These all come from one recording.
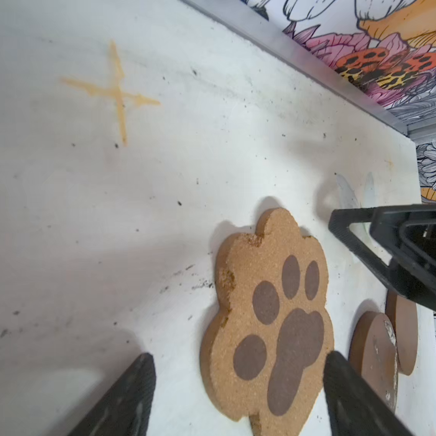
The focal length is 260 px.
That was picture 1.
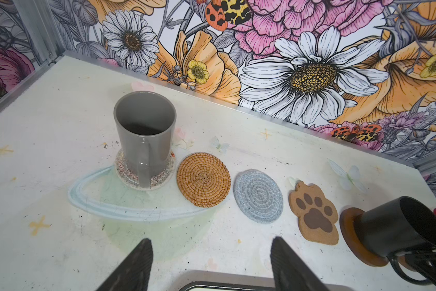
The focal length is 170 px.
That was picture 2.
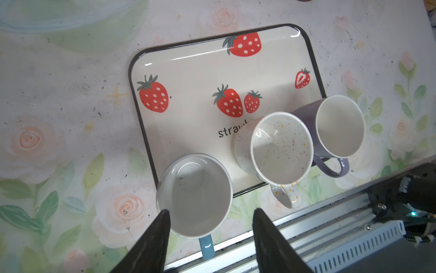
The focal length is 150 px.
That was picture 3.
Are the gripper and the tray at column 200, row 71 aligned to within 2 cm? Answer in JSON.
{"estimate": false}
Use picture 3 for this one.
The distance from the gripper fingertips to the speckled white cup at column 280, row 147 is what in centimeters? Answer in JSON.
{"estimate_cm": 21.0}
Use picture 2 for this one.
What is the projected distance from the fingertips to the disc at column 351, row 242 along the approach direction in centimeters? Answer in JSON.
{"estimate_cm": 17.6}
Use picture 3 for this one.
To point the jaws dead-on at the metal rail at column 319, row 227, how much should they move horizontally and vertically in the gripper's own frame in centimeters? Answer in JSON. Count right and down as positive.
{"right_cm": 21.6, "down_cm": 21.1}
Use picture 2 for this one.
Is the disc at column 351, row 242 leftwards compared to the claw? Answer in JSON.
{"estimate": false}
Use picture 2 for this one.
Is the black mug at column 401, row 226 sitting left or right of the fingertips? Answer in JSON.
{"estimate": "right"}
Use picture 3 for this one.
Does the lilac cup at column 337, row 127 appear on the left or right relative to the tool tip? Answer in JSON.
{"estimate": "right"}
